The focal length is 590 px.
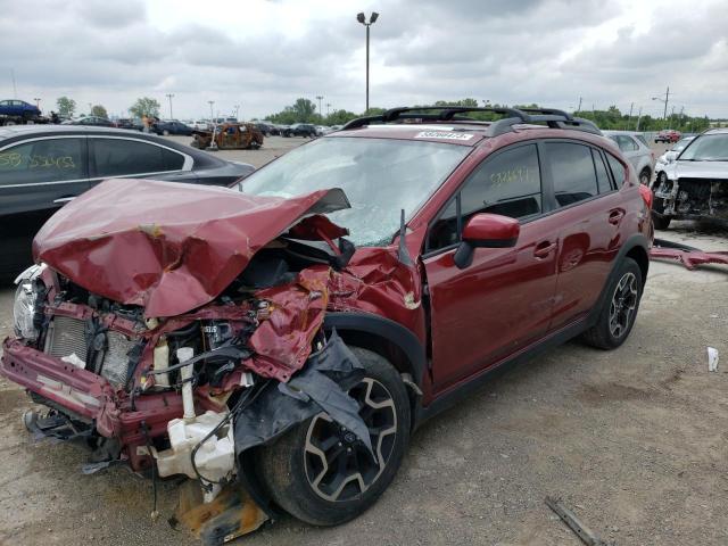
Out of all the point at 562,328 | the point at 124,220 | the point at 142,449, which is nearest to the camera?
the point at 142,449

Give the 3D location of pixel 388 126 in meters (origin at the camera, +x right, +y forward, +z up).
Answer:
(0.16, 3.84, 0.95)

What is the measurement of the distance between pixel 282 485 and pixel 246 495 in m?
0.38

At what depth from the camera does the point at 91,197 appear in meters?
3.19

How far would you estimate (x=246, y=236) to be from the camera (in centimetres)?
236

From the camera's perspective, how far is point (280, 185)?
372 centimetres

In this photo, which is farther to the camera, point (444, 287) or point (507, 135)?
point (507, 135)

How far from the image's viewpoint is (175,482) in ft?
9.23

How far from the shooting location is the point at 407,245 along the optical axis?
2.81m

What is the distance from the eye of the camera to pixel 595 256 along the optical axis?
4027 mm

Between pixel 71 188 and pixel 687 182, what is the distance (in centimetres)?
920

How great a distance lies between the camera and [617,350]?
4.74 meters

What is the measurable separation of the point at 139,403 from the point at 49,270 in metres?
1.04

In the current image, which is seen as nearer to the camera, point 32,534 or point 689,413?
point 32,534

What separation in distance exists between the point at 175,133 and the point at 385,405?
187 ft

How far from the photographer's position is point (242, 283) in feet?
8.11

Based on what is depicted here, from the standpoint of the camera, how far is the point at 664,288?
259 inches

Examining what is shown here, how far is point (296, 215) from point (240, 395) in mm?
762

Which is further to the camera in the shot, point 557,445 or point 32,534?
point 557,445

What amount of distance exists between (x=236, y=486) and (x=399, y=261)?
4.08ft

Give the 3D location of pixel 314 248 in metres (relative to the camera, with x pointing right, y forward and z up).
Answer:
(-0.23, 2.69, 0.11)

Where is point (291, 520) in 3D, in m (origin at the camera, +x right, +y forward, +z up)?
(-0.32, 2.62, -1.10)

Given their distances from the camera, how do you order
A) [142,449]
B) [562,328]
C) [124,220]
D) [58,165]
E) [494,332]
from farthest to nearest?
[58,165], [562,328], [494,332], [124,220], [142,449]
